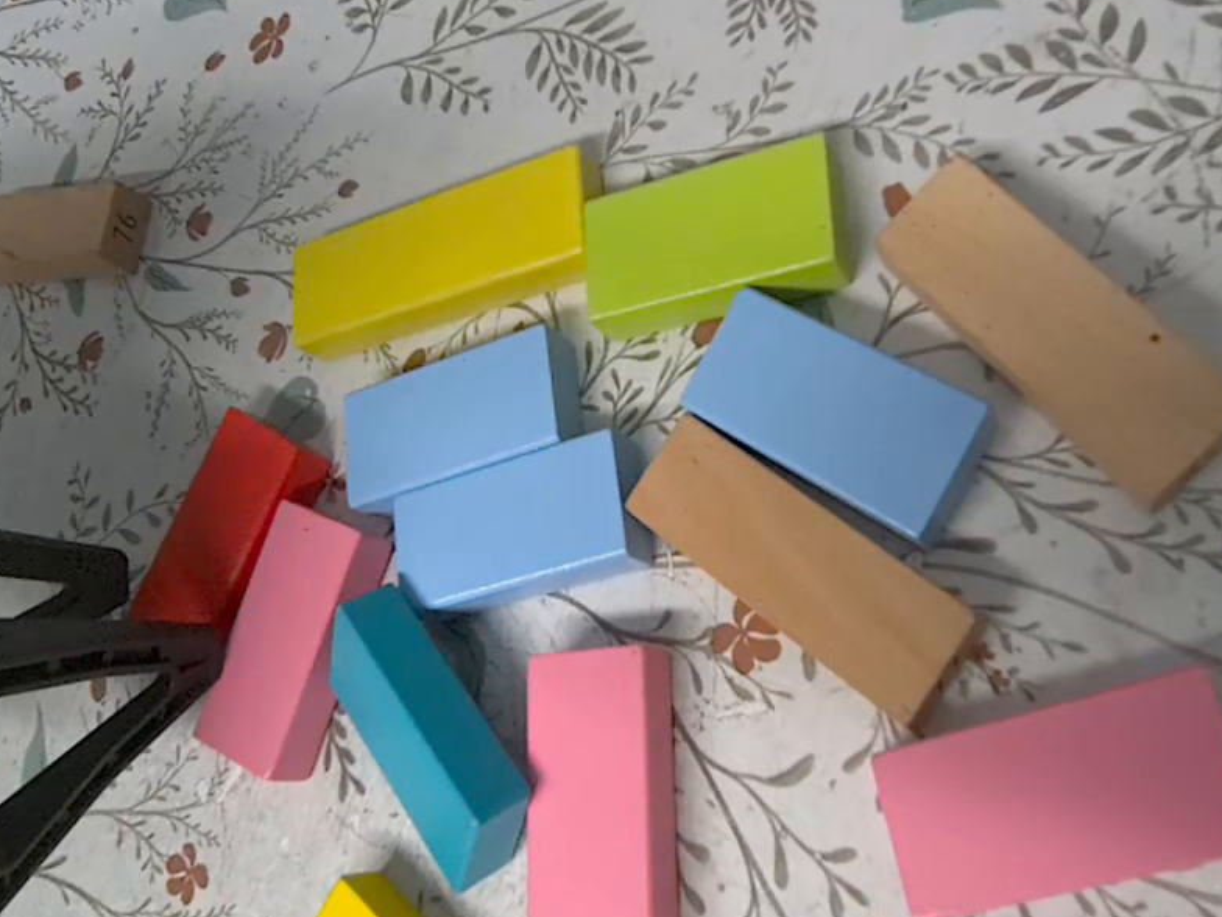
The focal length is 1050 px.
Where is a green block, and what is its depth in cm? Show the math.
Pixel: (728, 228)
Edge pixels: (587, 270), (840, 208)
Apparent span = sqrt((840 - 587)^2 + (270 - 208)^2) = 260 px
True span ≈ 6.1 cm
Depth = focal length * true span / apparent span = 1050 * 6.1 / 260 = 24.6 cm
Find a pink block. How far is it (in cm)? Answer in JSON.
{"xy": [1091, 793], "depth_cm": 18.2}
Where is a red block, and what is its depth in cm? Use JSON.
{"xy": [261, 474], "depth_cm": 27.6}
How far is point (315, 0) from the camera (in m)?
0.33
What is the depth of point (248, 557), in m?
0.28
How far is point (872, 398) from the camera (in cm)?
21.5
